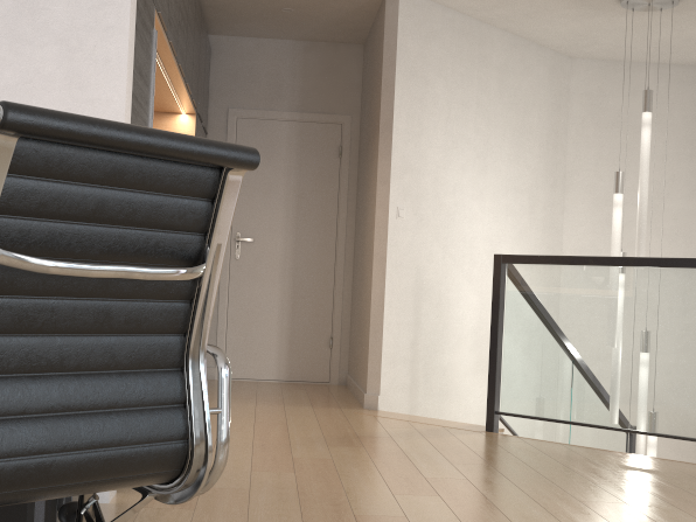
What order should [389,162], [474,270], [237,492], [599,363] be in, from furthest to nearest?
[474,270] → [389,162] → [599,363] → [237,492]

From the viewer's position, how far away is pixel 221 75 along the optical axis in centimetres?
814

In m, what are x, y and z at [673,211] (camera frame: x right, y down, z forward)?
(2.62, -0.39, 8.41)

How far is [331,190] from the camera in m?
8.19

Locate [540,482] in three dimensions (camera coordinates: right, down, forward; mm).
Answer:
(800, 925, 4310)

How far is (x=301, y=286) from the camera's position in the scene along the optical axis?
8.15 metres

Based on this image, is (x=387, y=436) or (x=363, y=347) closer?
(x=387, y=436)

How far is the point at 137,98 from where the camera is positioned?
12.7 feet

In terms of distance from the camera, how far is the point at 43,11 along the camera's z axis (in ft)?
11.6

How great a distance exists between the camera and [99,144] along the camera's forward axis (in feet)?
4.68

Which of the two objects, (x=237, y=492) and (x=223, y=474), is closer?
(x=237, y=492)

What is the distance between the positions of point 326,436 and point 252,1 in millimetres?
3274

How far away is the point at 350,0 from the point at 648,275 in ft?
9.56

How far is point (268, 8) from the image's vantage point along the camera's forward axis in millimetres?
7294

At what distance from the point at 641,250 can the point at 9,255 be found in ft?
18.2

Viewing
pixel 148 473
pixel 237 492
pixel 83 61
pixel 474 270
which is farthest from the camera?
pixel 474 270

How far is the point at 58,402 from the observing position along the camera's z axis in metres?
1.53

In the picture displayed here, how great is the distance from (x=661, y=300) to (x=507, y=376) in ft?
3.25

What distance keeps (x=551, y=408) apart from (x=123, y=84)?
122 inches

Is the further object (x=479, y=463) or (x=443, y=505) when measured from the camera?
(x=479, y=463)

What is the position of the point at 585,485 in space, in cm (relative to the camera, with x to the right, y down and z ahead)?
(99, 93, 431)

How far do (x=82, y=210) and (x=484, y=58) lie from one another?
20.4 feet

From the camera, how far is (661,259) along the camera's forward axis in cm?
523
